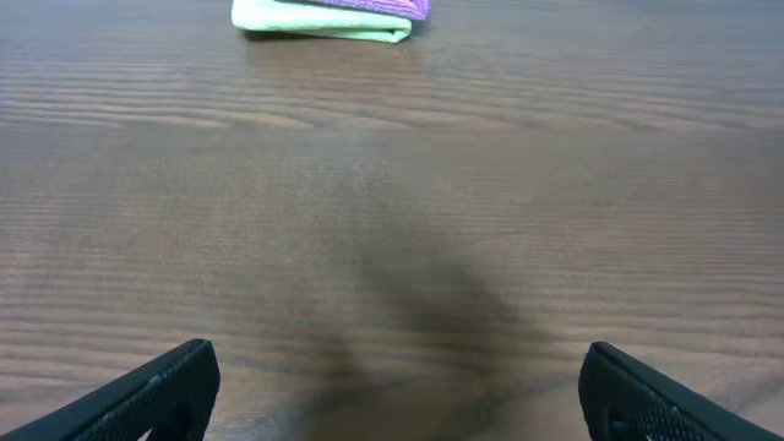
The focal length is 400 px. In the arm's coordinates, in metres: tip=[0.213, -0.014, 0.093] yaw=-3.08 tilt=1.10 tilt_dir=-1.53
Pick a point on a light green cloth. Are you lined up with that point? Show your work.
Light green cloth: at (306, 25)
Where the gripper would land if lowered vertically: (381, 434)
Error right in the picture ~ -0.076 m
Error up in the picture ~ 0.316 m
Picture right, in the arm's axes = (cos(yaw), sin(yaw)) = (cos(-3.08), sin(-3.08)) = (-0.998, -0.062)
Picture up, in the arm's axes = (-sin(yaw), cos(yaw)) = (0.062, -0.998)
Move = error right * picture right + error up * picture up = -0.076 * (-0.998, -0.062) + 0.316 * (0.062, -0.998) = (0.095, -0.311) m
Goal = tip + move = (0.213, -0.014) + (0.095, -0.311) = (0.308, -0.325) m
Length of the move = sqrt(0.095**2 + (-0.311)**2) = 0.325 m
Lined up (within 0.02 m)? 0.325 >= 0.02, so no
